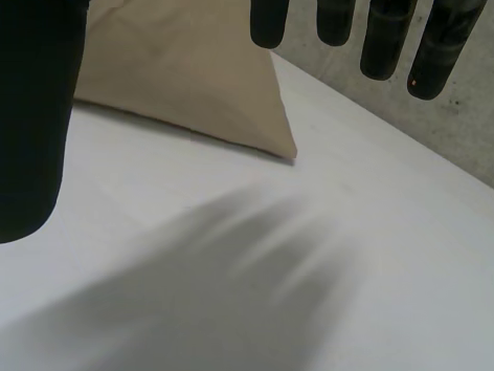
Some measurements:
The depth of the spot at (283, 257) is 22.8 cm.
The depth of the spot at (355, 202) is 33.2 cm.
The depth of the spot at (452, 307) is 26.1 cm.
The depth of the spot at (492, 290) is 30.6 cm.
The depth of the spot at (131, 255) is 18.3 cm.
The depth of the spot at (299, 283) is 21.6 cm.
